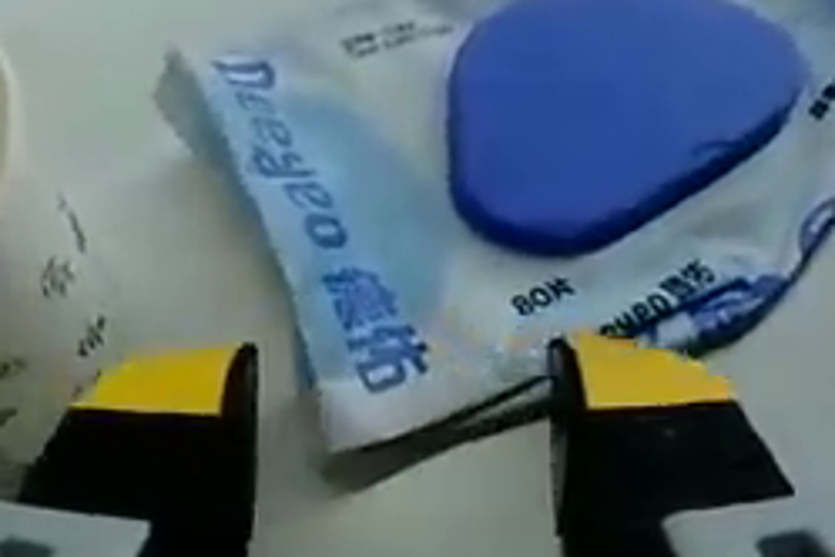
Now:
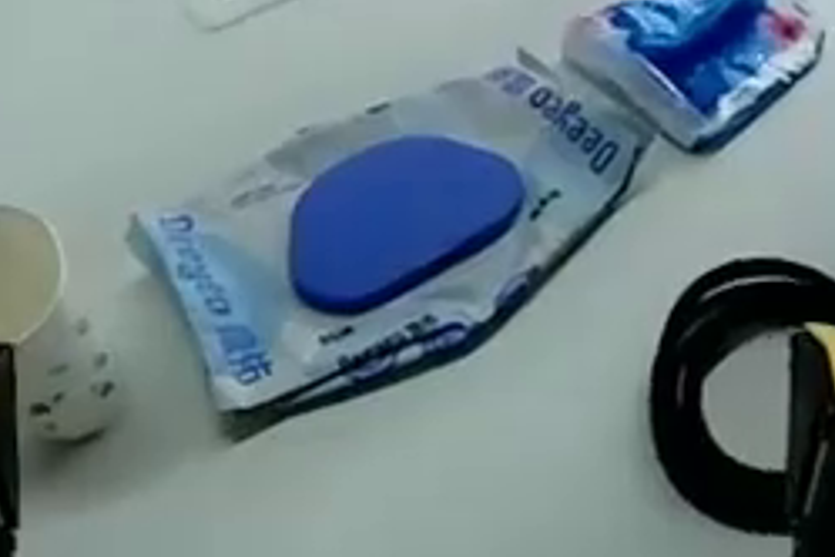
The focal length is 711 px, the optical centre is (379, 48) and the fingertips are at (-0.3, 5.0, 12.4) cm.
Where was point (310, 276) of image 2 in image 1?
[486, 186]
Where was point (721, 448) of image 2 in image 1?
out of view
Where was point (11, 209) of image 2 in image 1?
out of view
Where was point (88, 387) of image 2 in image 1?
[65, 388]
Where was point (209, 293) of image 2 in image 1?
[310, 206]
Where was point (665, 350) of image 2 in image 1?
out of view
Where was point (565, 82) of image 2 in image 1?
out of view
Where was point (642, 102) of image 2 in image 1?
out of view
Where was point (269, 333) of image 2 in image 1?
[420, 290]
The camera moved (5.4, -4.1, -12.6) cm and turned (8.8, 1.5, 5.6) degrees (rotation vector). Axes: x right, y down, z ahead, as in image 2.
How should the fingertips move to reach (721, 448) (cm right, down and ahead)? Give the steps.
Match in image 1: out of view, so can't triangulate
Depth: about 19.5 cm
Right of the camera: about 11.7 cm
Down from the camera: about 13.7 cm
From the fingertips = (right, down, depth) - fingertips = (11.7, 13.7, 19.5) - (-0.3, 5.0, 12.4) = (12.0, 8.7, 7.1) cm
Between the fingers? no
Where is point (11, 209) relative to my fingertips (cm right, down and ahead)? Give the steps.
Match in image 1: out of view, so can't triangulate
Depth: about 23.2 cm
Right of the camera: about -13.5 cm
Down from the camera: about 6.0 cm
From the fingertips = (right, down, depth) - fingertips = (-13.5, 6.0, 23.2) - (-0.3, 5.0, 12.4) = (-13.2, 1.0, 10.8) cm
Between the fingers? no
